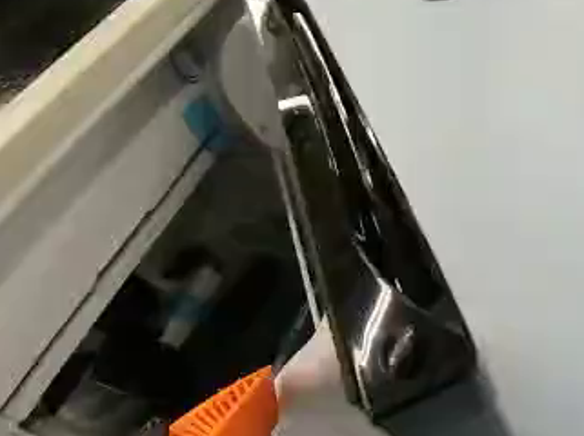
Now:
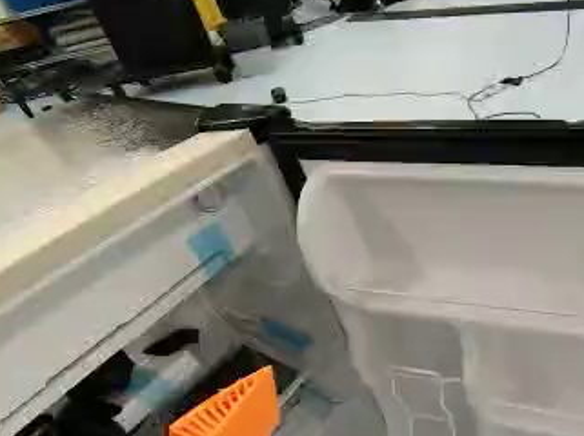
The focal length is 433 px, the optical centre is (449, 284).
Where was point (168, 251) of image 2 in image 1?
[166, 128]
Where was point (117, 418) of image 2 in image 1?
[161, 340]
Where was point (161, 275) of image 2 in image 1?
[167, 156]
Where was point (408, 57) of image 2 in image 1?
out of view
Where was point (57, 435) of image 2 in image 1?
[110, 366]
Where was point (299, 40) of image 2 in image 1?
out of view
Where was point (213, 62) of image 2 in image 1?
out of view
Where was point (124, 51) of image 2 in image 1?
out of view
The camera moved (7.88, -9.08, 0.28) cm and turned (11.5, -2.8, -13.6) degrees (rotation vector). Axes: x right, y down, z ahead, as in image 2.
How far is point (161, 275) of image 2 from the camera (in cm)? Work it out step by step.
Match in image 1: (167, 156)
Lens distortion: small
Corrected for the turn = (167, 156) rotated by (-11.5, 2.8, 13.6) degrees = (234, 193)
Disparity in y = 193 − 275 = -82 px
Pixels from centre = 193 − 284 = -91 px
Depth = (focal length × move down − pixels from centre × move ahead) ÷ disparity = (433 × (-9.08) − (-91) × 0.28) ÷ (-82) = (-3931.64 − (-25.48)) ÷ (-82) = -3906.16 ÷ (-82) = 47.6 cm
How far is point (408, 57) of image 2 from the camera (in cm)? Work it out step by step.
Match in image 1: out of view, so can't triangulate
Depth ≈ 341.0 cm
